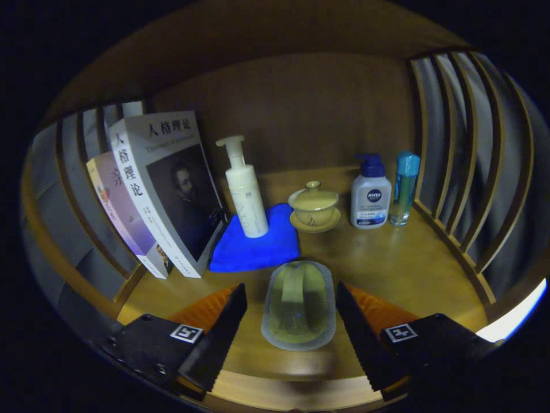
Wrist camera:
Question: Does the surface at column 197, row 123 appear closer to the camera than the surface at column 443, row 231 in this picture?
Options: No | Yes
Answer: No

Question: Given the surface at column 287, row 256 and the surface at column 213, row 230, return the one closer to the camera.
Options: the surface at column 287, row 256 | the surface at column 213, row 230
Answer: the surface at column 287, row 256

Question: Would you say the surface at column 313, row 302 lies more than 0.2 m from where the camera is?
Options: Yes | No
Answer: No

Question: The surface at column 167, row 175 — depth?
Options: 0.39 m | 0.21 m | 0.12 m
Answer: 0.21 m

